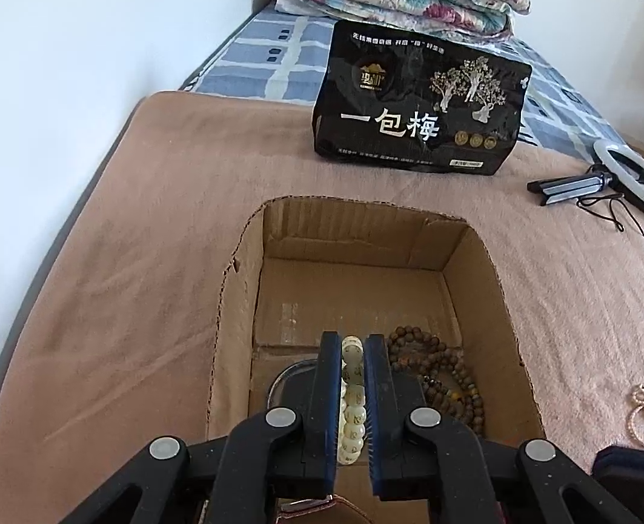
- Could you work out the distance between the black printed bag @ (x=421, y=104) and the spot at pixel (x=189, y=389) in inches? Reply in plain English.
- Close to 13.2 in.
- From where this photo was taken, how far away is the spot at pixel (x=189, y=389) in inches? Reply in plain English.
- That's 8.7 in.
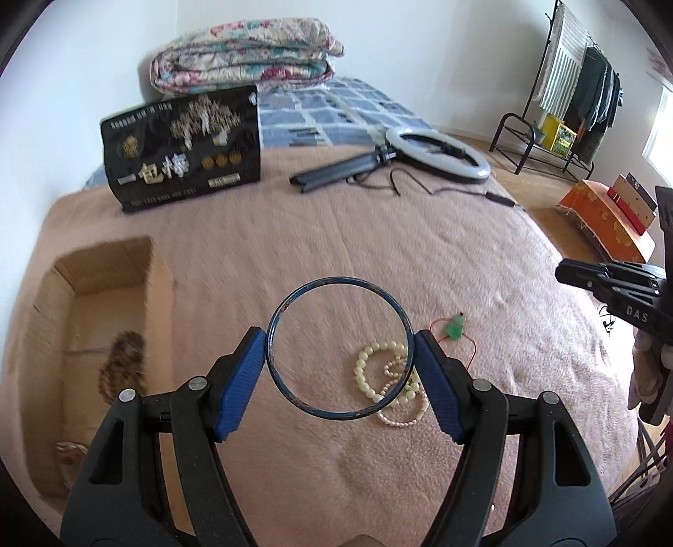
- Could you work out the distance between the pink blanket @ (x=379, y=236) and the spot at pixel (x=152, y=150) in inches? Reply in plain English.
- Close to 12.7 in.
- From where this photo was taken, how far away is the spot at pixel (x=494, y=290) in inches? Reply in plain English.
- That's 11.0 in.
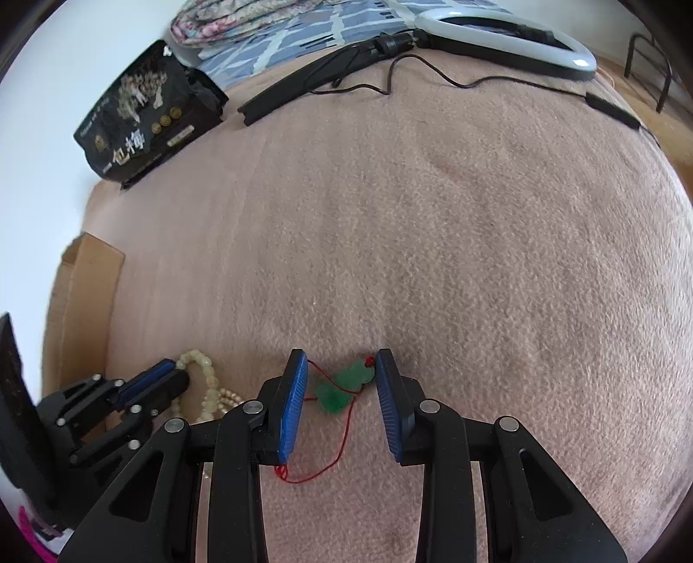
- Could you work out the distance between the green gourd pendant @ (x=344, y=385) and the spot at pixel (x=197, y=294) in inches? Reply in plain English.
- Close to 4.8 in.
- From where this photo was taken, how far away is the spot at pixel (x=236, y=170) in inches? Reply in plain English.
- That's 8.0 in.
